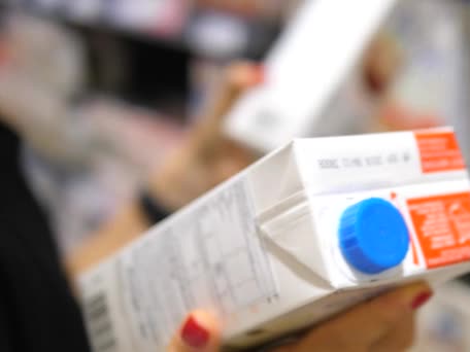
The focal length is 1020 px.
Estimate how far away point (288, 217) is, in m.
0.397
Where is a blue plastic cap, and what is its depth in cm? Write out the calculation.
Position in the image: (373, 236)
Endpoints: (363, 201), (383, 270)
Apparent size = √((383 − 363)² + (270 − 201)²) = 72 px
Real size ≈ 2.7 cm
Depth = focal length × real size ÷ apparent size = 1020 × 2.7 ÷ 72 = 38.2 cm
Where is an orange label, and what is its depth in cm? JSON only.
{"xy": [449, 229], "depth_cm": 41.1}
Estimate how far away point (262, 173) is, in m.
0.408
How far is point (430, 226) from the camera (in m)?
0.408
